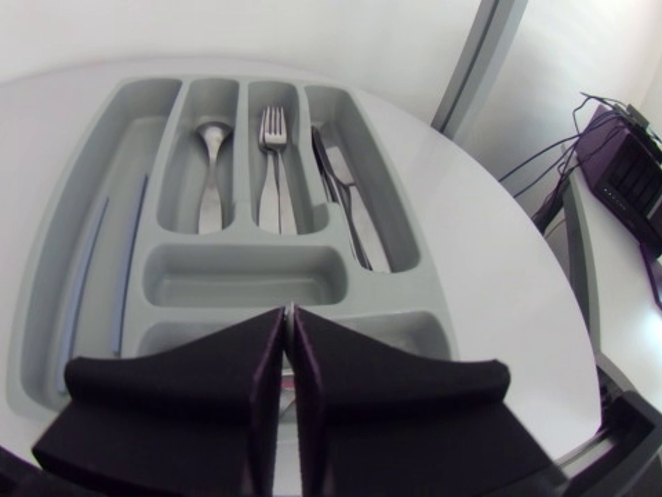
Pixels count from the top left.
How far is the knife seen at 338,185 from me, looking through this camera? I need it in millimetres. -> I'd estimate 303 mm.
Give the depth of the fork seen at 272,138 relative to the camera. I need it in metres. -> It's 0.325 m away.
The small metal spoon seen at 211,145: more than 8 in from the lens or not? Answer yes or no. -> yes
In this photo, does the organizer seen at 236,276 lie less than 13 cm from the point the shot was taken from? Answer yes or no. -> no
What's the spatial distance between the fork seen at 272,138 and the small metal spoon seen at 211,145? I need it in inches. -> Straight line: 2.7 in.
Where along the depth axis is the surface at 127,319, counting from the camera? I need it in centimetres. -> 14.3 cm, roughly.
